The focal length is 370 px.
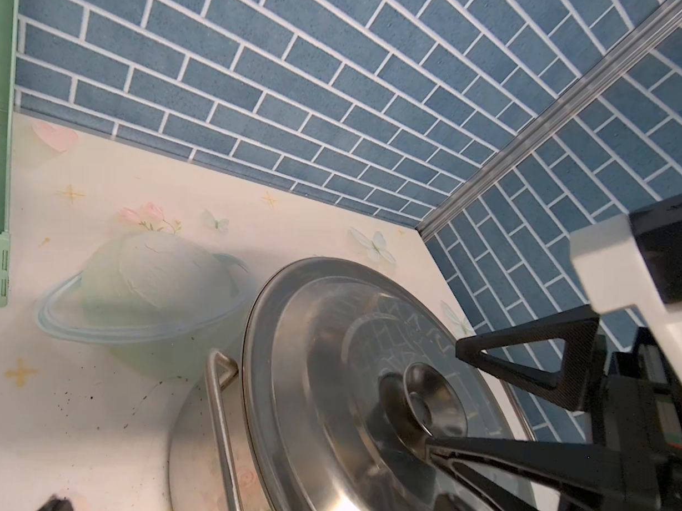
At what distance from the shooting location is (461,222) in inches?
38.31

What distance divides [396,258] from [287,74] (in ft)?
1.359

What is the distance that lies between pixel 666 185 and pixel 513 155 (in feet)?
0.770

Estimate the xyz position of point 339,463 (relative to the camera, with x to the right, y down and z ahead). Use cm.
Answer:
(-0.2, 10.6, 19.8)

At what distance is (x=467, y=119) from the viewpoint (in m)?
0.803

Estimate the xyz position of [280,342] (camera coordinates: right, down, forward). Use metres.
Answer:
(-0.039, 0.052, 0.230)

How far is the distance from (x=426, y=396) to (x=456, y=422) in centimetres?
2.2

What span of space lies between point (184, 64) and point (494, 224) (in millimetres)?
712

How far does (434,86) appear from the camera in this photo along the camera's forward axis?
708 mm

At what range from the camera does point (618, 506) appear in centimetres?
17.8

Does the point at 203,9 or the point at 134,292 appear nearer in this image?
the point at 134,292

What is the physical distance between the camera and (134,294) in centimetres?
36.8

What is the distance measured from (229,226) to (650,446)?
0.472m

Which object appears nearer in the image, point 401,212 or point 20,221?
point 20,221

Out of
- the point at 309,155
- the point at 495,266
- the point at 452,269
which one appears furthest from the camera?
the point at 452,269

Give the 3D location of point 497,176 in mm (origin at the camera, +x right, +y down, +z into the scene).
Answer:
(319, -151, 926)

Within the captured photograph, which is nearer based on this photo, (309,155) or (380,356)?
(380,356)

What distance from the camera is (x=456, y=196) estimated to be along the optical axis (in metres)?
0.965

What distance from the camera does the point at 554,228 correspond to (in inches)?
33.65

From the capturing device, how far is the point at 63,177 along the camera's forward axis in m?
0.392

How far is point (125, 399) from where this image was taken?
301 mm

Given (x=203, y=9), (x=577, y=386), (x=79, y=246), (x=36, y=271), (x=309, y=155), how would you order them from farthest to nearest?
(x=309, y=155) > (x=203, y=9) > (x=79, y=246) > (x=36, y=271) > (x=577, y=386)

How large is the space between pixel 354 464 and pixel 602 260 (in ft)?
0.473
